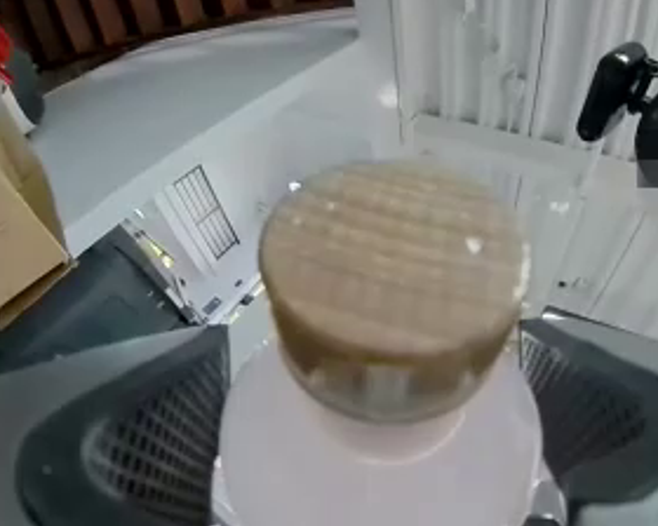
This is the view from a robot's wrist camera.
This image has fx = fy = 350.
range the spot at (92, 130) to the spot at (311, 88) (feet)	3
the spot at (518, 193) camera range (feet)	6
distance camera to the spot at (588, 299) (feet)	7
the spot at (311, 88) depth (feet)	5
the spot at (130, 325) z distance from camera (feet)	4
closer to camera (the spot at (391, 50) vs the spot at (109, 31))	spot at (391, 50)
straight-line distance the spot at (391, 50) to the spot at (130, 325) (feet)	5
